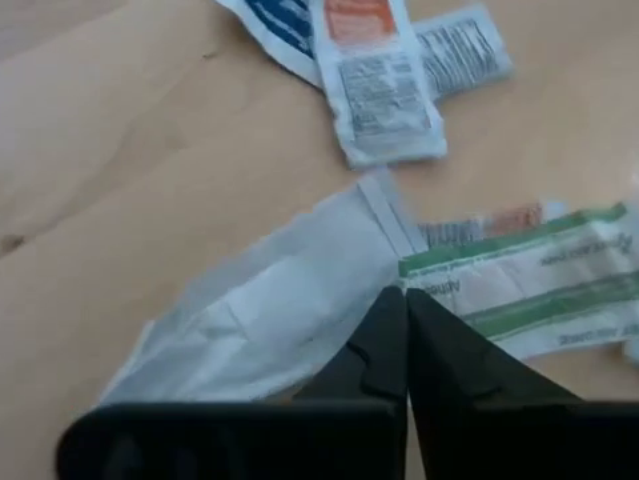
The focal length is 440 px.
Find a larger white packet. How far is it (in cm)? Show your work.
Location: (563, 286)
Edges: (533, 228), (564, 348)
Span in pixels = sqrt((564 - 533)^2 + (348 - 228)^2) = 124 px
Physical span ≈ 3.4 cm
Depth = focal length * physical span / span in pixels = 440 * 3.4 / 124 = 12.1 cm
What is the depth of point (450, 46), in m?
0.136
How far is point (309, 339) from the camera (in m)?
0.106
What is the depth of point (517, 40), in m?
0.146
